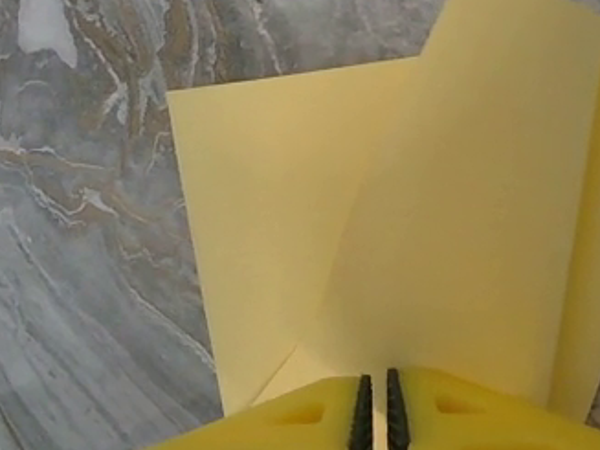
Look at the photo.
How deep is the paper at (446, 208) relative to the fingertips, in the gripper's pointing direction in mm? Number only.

7

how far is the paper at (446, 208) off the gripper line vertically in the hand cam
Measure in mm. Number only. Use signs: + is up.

+26

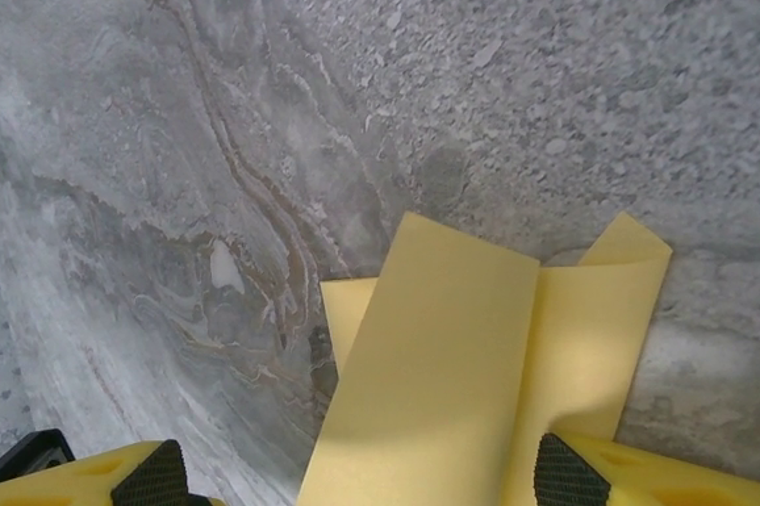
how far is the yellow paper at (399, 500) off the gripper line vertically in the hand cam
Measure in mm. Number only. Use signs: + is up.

-6

